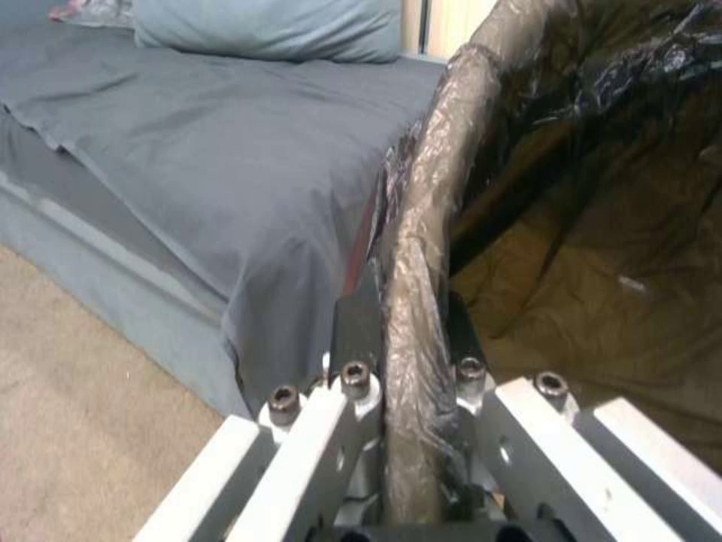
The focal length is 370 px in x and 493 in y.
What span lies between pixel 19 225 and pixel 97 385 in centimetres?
32.1

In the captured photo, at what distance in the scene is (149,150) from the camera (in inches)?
17.92

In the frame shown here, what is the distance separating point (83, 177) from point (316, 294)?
0.31 meters

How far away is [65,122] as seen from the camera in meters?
0.50

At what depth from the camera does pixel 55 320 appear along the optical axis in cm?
68.3

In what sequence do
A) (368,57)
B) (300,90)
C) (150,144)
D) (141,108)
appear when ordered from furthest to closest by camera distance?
(368,57) > (300,90) > (141,108) > (150,144)

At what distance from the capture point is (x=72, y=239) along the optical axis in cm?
58.4

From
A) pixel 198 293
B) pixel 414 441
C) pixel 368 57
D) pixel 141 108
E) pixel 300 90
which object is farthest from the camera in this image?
pixel 368 57

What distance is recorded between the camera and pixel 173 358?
0.57 m

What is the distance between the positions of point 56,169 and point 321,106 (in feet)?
1.23

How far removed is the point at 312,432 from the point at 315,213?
1.127 ft

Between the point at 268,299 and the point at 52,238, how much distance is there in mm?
516

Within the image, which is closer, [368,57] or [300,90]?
[300,90]

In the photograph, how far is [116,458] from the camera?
1.696 ft

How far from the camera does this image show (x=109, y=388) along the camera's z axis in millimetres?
593

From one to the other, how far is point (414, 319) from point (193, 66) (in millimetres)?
817

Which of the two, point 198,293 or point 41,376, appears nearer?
point 198,293

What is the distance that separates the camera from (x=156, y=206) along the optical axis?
402 mm

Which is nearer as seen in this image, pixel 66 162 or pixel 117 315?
pixel 66 162

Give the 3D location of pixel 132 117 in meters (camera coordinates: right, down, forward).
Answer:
(-0.326, -0.171, 0.529)

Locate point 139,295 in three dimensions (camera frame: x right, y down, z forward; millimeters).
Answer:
(-318, 21, 534)

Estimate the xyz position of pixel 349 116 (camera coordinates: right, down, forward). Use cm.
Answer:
(-1.7, -19.2, 59.6)

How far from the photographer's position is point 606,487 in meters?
0.07
